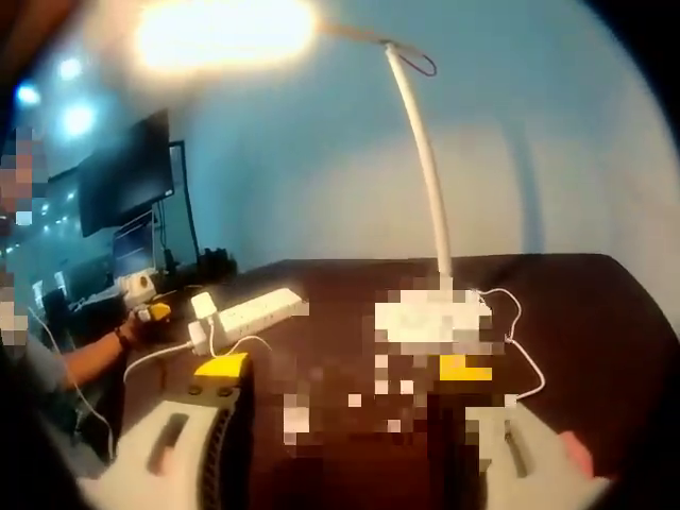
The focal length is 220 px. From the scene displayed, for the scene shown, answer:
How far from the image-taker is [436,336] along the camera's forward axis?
0.222 m

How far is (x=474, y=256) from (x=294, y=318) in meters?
0.423

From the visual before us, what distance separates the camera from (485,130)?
0.376 m

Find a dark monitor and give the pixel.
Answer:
(126,176)

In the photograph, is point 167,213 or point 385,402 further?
point 167,213

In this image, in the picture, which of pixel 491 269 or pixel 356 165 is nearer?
pixel 491 269

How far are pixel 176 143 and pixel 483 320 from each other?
3300 mm

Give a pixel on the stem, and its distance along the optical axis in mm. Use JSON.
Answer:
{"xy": [425, 159], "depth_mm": 240}

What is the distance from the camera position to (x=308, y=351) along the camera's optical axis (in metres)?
0.256

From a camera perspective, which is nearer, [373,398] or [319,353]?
[373,398]

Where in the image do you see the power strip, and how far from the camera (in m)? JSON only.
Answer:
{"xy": [255, 310], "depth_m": 0.345}

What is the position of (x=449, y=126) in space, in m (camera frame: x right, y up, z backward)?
(0.260, 0.313, -0.430)

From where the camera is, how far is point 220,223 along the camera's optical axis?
158.6 centimetres

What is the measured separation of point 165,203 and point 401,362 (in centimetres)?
303.1

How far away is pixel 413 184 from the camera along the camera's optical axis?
0.548m

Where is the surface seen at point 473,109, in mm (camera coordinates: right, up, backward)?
(306, 343, -374)

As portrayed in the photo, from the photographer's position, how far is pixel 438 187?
24.5 cm

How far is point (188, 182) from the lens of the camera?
86.61 inches

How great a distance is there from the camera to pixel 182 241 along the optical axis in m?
2.264

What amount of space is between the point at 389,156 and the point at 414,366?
1.774 feet
